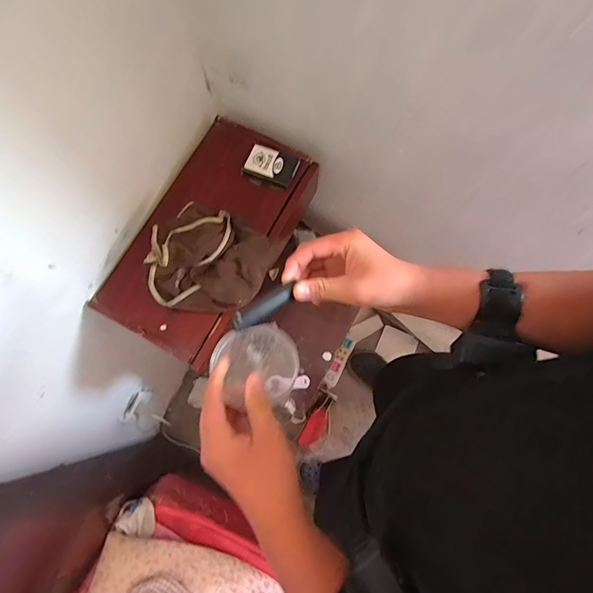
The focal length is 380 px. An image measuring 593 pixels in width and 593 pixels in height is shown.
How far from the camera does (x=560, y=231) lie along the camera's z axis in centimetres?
64.6

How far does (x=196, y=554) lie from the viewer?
2.558ft

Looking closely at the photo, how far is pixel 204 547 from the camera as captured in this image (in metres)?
0.792

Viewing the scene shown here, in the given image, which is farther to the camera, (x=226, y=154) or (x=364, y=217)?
(x=364, y=217)

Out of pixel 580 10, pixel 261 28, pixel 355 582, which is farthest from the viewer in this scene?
pixel 261 28

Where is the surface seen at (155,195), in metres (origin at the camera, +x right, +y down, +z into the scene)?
(-0.248, -0.179, 0.675)

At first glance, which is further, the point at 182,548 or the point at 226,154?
the point at 182,548

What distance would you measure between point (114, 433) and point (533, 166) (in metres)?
1.003

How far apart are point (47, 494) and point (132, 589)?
0.863ft

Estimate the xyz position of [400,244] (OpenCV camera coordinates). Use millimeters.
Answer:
(234, -118, 866)

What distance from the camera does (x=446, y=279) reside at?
0.378 m

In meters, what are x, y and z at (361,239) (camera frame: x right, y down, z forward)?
(0.065, -0.057, 0.382)

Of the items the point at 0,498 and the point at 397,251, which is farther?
the point at 397,251

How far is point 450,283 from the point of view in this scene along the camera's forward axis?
376 mm

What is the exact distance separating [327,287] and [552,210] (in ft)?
1.537

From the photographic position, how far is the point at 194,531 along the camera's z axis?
0.806 metres

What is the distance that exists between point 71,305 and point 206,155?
0.342 metres

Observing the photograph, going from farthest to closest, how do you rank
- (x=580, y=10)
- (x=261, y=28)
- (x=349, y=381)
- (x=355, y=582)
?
1. (x=349, y=381)
2. (x=261, y=28)
3. (x=580, y=10)
4. (x=355, y=582)

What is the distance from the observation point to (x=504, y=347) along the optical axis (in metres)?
0.358

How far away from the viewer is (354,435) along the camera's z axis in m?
1.240

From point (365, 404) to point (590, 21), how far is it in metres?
1.095

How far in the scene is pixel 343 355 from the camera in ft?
4.175

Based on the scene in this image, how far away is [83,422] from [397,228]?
0.780 meters
